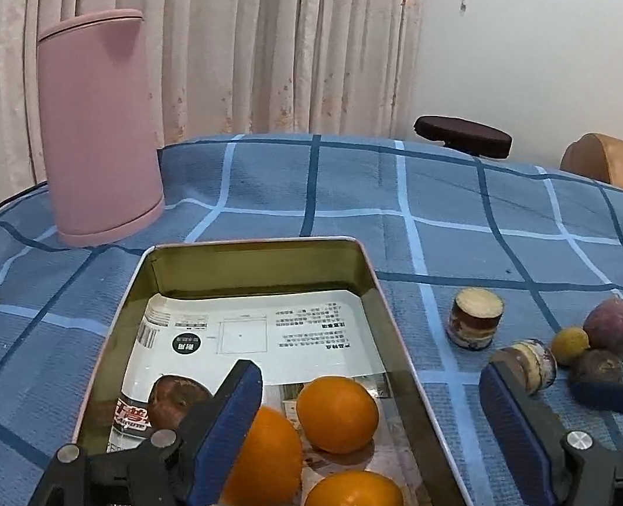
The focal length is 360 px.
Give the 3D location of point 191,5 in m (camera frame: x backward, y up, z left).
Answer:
(-0.927, 0.800, 0.426)

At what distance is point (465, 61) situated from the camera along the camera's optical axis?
2112 millimetres

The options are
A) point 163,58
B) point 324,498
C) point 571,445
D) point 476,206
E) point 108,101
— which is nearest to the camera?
point 571,445

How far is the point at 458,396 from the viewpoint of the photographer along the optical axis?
7.15 inches

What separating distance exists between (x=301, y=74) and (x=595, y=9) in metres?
2.04

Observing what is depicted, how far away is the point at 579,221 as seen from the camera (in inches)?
14.57

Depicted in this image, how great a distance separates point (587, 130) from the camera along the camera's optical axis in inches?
71.38

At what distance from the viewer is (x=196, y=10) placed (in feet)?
3.10

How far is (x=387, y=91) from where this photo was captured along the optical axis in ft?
6.88

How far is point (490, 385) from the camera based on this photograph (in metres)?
0.10

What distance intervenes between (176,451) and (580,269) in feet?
1.27

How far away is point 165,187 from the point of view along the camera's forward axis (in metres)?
0.42

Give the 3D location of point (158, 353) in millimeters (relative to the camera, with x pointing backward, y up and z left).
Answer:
(-204, -60, 96)

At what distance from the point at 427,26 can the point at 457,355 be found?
2.63 metres

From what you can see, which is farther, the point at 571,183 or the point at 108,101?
the point at 571,183

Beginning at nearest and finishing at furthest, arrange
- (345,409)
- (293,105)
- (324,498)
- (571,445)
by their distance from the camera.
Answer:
(571,445) < (324,498) < (345,409) < (293,105)

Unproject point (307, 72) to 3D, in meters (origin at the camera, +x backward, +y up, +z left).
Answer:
(-1.414, 0.771, 0.039)

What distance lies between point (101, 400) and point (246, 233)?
0.740 ft

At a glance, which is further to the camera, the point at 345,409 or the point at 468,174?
the point at 468,174

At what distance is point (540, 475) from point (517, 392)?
2.9 centimetres

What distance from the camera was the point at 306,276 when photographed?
0.838ft

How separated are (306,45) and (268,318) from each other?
143.5 centimetres
